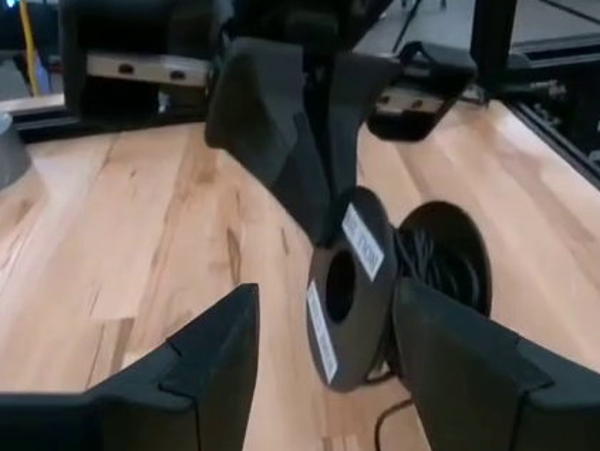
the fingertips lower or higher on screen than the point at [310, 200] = lower
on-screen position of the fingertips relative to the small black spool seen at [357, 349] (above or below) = above
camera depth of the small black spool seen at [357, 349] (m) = 0.13
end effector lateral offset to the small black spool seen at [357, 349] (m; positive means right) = 0.01
